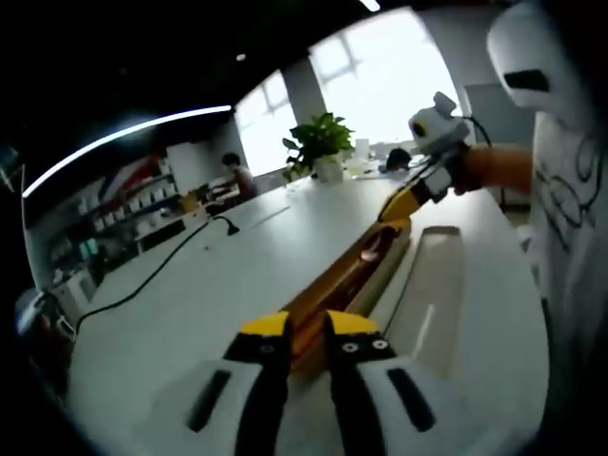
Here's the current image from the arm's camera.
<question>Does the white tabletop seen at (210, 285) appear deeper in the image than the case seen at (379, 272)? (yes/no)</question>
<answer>yes</answer>
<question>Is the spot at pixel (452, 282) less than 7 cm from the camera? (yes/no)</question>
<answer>no</answer>
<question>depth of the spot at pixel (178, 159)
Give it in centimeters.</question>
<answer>387.8 cm</answer>
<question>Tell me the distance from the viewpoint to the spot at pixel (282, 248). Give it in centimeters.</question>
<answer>33.1 cm</answer>
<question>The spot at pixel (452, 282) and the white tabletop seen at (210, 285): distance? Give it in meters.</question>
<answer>0.307 m</answer>
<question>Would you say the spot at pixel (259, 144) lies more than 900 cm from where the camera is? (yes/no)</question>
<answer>no</answer>
